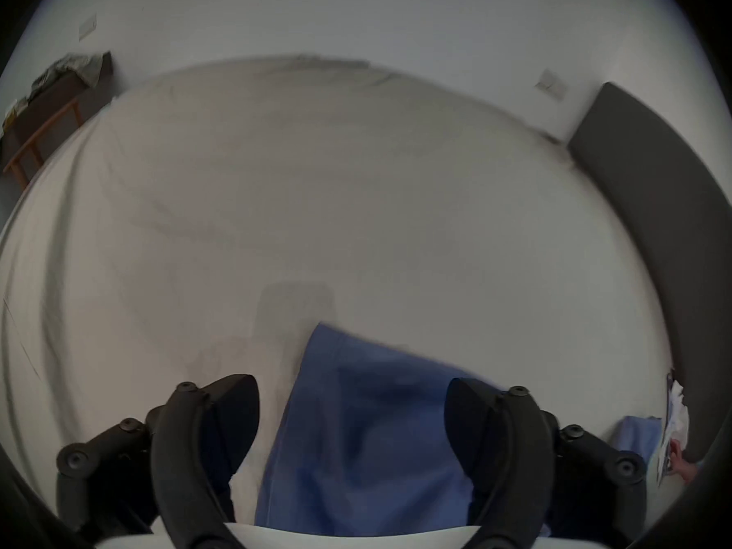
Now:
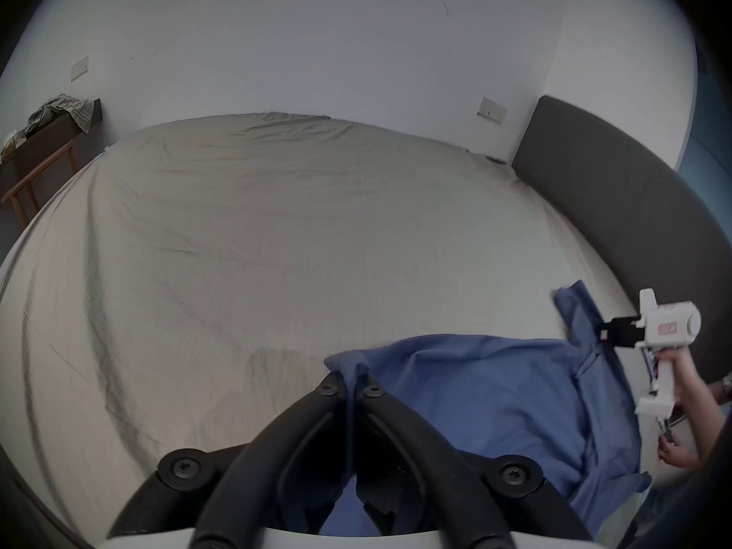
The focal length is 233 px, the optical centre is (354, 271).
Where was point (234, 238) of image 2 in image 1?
[216, 210]
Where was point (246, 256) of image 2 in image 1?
[229, 242]
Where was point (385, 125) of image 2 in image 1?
[434, 80]
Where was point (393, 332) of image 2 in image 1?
hidden
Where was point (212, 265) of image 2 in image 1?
[178, 254]
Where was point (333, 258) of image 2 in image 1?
[369, 253]
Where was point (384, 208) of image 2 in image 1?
[443, 176]
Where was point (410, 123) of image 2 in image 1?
[462, 81]
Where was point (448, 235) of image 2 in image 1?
[523, 228]
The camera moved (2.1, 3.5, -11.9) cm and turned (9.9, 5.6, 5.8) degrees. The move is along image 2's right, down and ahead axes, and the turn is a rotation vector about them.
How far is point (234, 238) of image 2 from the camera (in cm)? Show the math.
Same point in image 1: (216, 210)
Lens distortion: too large to triangulate
Depth ≈ 29.5 cm
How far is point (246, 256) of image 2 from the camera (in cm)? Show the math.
Same point in image 1: (229, 242)
Lens distortion: too large to triangulate
Depth ≈ 27.8 cm
